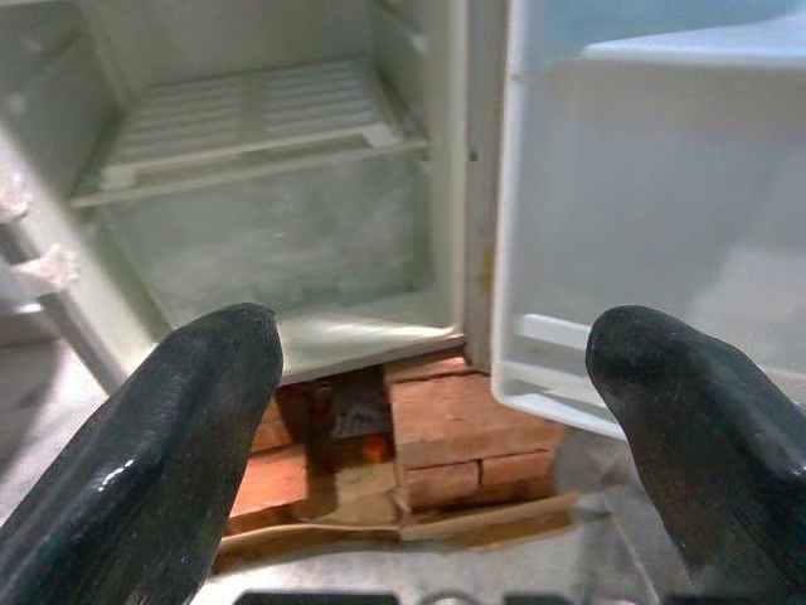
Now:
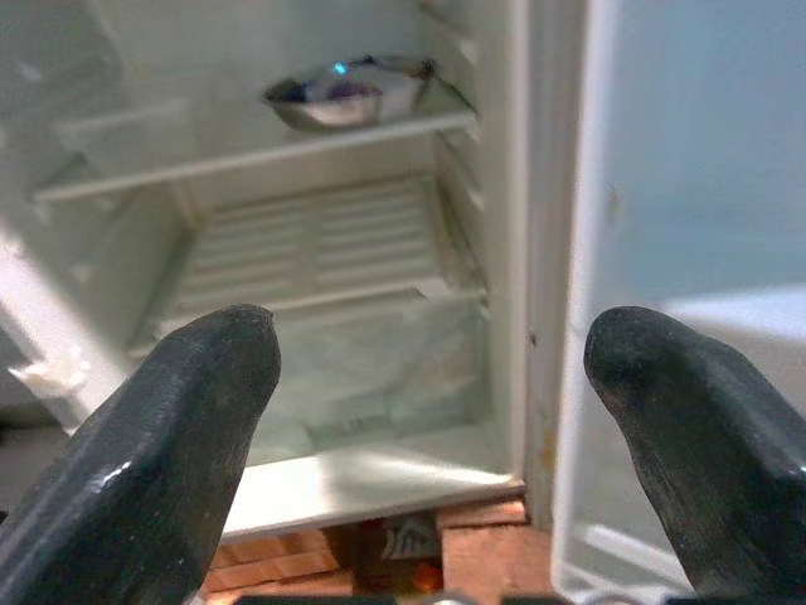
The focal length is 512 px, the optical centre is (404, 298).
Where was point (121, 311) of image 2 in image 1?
[60, 160]
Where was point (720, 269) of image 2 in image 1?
[631, 25]
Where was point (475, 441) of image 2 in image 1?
[418, 304]
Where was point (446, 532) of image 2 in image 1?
[394, 386]
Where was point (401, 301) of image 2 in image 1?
[347, 150]
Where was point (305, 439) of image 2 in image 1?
hidden
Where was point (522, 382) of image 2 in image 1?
[462, 216]
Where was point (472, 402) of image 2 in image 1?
[414, 268]
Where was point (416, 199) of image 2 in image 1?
[355, 74]
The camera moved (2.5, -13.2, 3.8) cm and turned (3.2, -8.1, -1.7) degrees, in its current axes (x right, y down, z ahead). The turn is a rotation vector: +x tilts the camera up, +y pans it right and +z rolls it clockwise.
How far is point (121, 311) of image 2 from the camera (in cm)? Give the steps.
Same point in image 1: (60, 160)
Lens distortion: small
With the camera's turn undone = (60, 160) rotated by (-3.2, 8.1, 1.7) degrees = (163, 191)
Disparity in y = 191 - 311 = -120 px
Pixels from centre = 191 - 298 = -107 px
Depth = (focal length * move down - pixels from centre * move ahead) / disparity = (512 * (-13.2) - (-107) * 3.8) / (-120) = (-6758.4 - (-406.6)) / (-120) = -6351.8 / (-120) = 52.9 cm
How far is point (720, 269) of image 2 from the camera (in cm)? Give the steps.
Same point in image 1: (631, 25)
Lens distortion: small
With the camera's turn undone = (631, 25) rotated by (-3.2, 8.1, 1.7) degrees = (724, 50)
Disparity in y = 50 - 269 = -219 px
Pixels from centre = 50 - 298 = -248 px
Depth = (focal length * move down - pixels from centre * move ahead) / disparity = (512 * (-13.2) - (-248) * 3.8) / (-219) = (-6758.4 - (-942.4)) / (-219) = -5816 / (-219) = 26.6 cm
